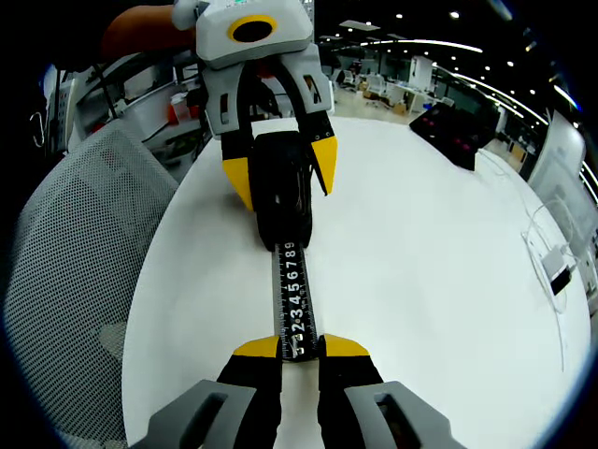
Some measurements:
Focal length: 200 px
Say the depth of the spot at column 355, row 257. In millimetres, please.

170mm

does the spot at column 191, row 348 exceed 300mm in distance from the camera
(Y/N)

N

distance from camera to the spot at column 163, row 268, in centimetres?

16.2cm

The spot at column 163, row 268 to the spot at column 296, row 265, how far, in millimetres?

136mm

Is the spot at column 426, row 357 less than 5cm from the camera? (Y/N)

N

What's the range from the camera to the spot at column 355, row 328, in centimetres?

13.0cm

